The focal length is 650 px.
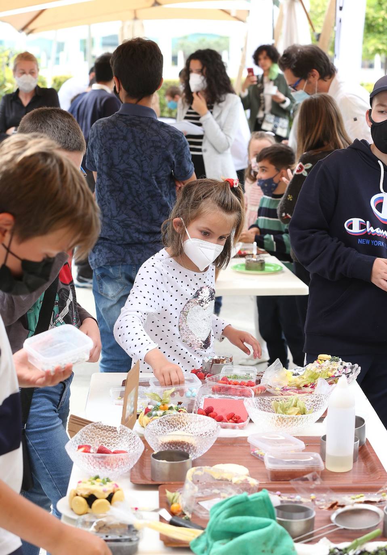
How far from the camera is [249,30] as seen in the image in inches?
333

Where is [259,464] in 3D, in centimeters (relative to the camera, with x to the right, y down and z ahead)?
(17, 47, 164)

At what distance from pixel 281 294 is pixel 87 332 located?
165 cm

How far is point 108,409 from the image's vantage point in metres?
2.00

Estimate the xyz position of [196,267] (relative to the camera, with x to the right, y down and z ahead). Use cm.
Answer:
(1, -4, 254)

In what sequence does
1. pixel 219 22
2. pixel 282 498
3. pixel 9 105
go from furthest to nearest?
pixel 219 22, pixel 9 105, pixel 282 498

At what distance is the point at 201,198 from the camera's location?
8.16 ft

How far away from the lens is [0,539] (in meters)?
1.21

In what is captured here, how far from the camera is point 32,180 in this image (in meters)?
1.16

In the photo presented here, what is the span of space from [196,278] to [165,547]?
4.44ft

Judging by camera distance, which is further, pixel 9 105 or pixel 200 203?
pixel 9 105

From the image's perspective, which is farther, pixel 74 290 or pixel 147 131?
pixel 147 131

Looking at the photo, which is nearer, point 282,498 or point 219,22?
point 282,498

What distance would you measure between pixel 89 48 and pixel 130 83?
10.6 m

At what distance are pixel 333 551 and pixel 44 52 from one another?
25.6 metres

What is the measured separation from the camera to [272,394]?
207 cm

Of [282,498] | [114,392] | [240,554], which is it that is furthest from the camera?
[114,392]

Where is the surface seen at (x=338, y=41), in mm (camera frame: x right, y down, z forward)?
(1349, -2189, 6012)

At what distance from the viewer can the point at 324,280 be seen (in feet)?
8.33

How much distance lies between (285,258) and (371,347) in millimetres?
2162

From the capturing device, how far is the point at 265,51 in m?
6.76

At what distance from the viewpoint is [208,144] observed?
16.7 ft

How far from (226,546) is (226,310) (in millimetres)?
5208
